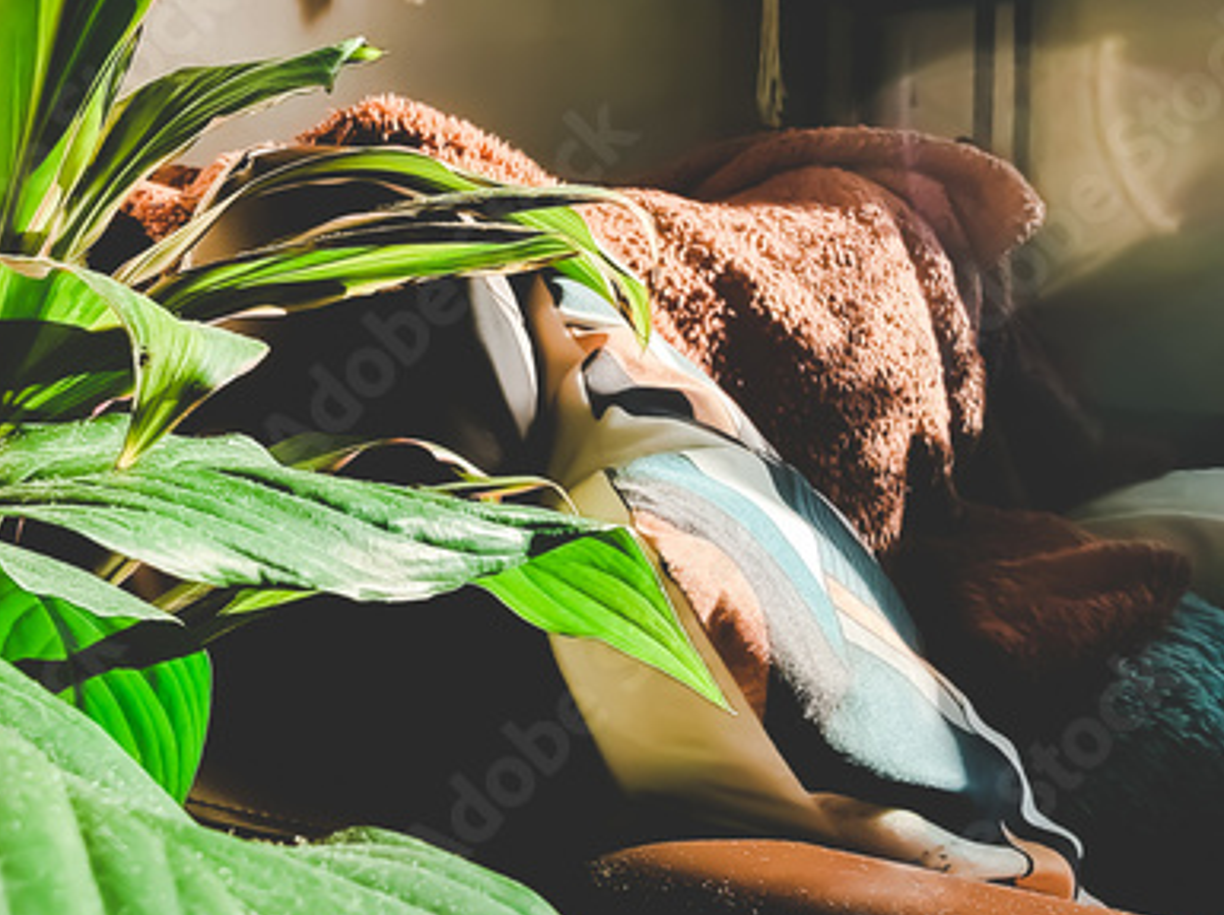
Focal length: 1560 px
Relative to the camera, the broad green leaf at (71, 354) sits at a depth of 77.9 cm.
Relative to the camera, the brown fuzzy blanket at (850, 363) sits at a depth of 164.7 cm.
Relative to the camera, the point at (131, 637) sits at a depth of 74.7 cm.
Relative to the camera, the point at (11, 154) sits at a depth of 78.2 cm.
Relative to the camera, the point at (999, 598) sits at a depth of 156.4 cm.
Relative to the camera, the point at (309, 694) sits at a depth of 111.5 cm.
